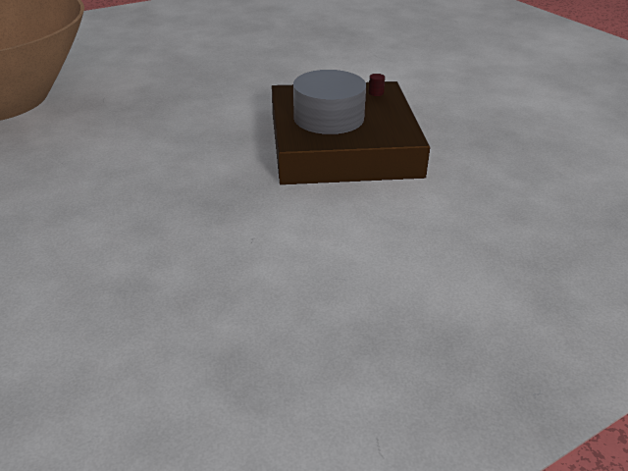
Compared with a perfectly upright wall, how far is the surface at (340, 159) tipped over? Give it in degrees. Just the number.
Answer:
0
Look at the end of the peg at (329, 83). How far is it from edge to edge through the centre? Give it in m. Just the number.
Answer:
0.032
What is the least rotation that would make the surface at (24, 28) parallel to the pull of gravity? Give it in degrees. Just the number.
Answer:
33
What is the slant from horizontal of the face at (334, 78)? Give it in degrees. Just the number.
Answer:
0
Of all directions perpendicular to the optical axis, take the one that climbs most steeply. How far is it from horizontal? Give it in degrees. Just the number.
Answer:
53
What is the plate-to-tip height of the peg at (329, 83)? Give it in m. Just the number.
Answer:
0.016
